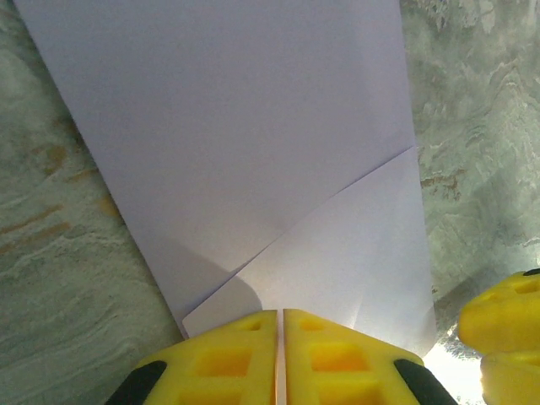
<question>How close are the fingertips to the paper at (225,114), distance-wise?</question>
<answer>5.9 centimeters</answer>
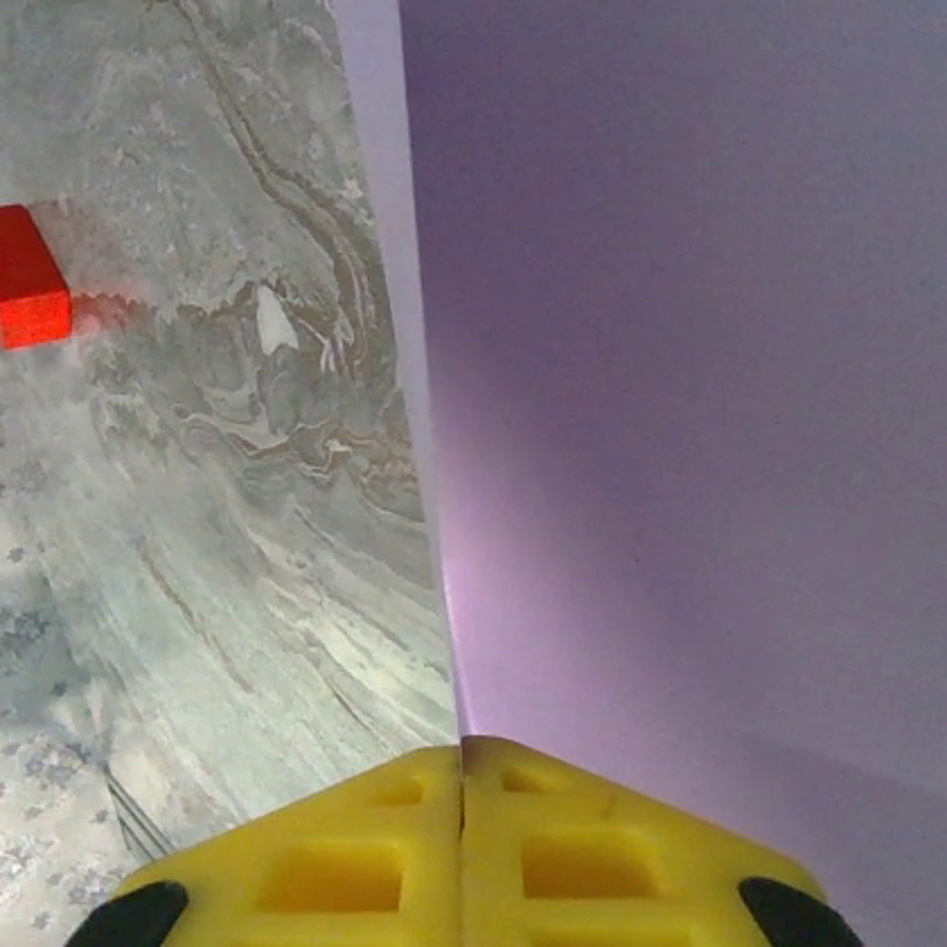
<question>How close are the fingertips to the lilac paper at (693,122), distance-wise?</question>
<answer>8.4 centimeters</answer>
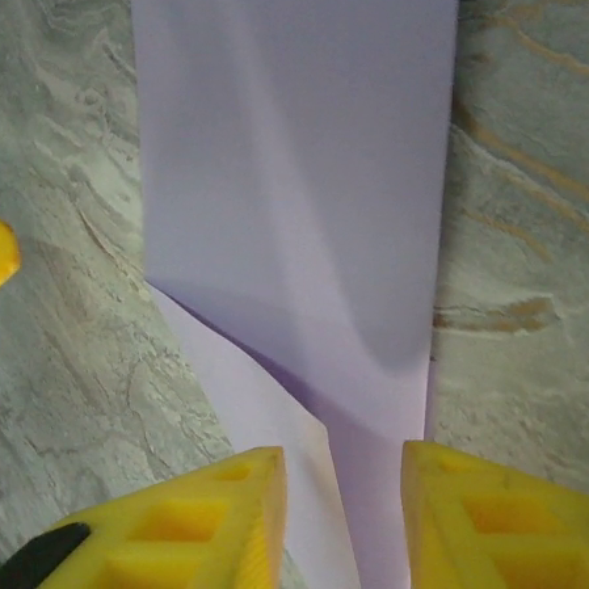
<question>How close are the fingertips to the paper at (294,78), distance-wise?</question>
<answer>8.4 centimeters</answer>
